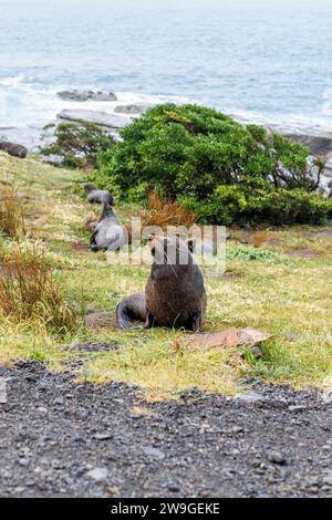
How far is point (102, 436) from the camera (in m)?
5.26
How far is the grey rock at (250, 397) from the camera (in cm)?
622.7
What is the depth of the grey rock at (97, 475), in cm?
467.2
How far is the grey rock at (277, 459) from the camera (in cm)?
503.3
